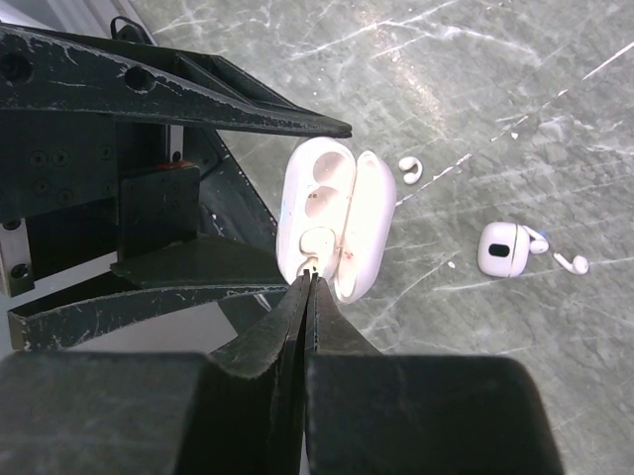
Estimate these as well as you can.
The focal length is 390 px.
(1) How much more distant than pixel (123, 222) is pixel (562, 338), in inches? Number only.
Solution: 8.6
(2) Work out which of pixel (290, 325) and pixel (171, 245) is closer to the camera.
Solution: pixel (290, 325)
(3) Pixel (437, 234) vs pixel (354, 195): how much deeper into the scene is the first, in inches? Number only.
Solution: 9.8
